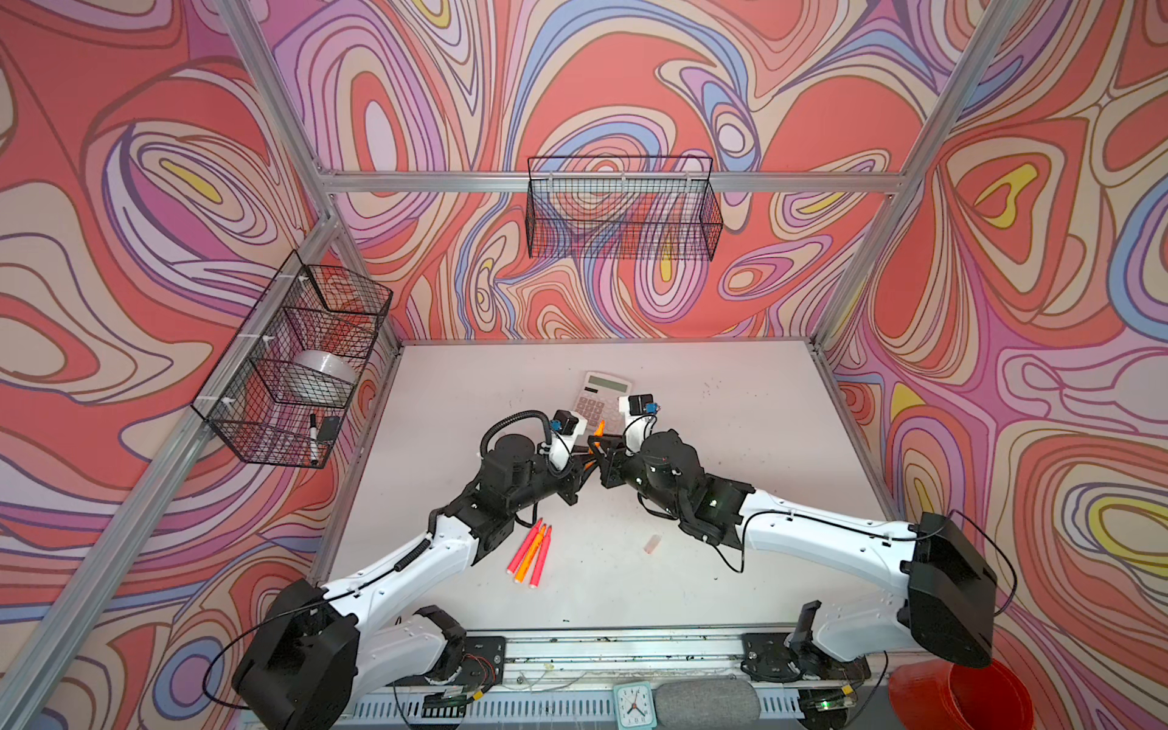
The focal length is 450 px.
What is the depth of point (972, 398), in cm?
78.1
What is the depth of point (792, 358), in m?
1.230
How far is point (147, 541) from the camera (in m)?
0.529
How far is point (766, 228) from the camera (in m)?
1.042
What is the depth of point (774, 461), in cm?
100.7
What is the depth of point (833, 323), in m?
1.224
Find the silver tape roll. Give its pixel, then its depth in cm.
(316, 378), 70.9 cm
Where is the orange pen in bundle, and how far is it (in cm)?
(536, 540), 86.9 cm
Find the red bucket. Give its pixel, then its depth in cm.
(994, 693), 62.4 cm
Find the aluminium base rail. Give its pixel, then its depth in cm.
(569, 679), 73.5 cm
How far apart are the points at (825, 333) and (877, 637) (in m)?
0.901
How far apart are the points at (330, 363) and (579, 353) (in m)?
0.655
